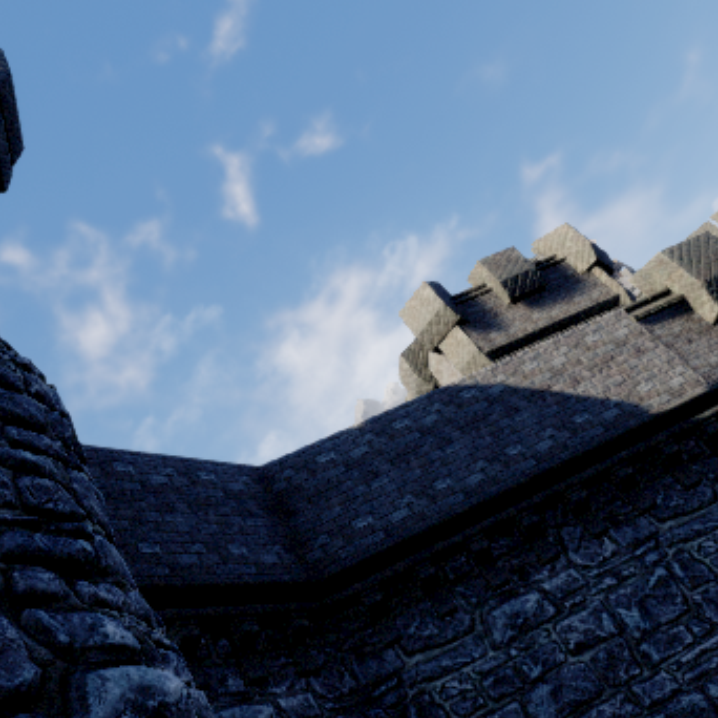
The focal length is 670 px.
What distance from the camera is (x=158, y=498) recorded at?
9.94 metres

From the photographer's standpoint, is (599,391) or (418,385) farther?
(418,385)

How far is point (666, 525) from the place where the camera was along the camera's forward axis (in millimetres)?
11638

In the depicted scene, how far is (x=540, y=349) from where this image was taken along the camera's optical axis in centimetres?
1385

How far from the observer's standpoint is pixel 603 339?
1394cm

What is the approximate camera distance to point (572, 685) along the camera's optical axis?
9968mm

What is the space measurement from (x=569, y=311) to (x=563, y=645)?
39.5 feet

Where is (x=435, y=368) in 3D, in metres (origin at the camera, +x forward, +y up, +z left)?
(21.68, -0.37, -2.41)

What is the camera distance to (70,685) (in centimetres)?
367

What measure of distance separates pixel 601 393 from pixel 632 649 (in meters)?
4.66

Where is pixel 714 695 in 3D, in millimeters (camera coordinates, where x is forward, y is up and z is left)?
(9798, -4909, -5132)

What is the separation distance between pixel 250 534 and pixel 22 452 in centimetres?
578

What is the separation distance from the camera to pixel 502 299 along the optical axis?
20.9 m

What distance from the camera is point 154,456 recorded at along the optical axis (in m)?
10.6

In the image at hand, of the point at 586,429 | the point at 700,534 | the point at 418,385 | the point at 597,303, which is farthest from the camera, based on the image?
the point at 418,385

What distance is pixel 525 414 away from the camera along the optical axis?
12.8 m

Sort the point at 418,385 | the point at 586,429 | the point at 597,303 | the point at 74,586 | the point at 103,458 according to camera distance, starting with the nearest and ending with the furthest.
1. the point at 74,586
2. the point at 103,458
3. the point at 586,429
4. the point at 597,303
5. the point at 418,385

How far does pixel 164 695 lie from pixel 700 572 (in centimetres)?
985

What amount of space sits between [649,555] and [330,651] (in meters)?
5.52

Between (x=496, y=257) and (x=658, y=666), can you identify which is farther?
(x=496, y=257)

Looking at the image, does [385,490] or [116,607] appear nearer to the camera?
[116,607]

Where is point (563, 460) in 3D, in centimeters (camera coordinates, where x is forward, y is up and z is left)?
(1198, -183, -359)

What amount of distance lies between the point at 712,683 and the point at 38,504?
9.78 meters
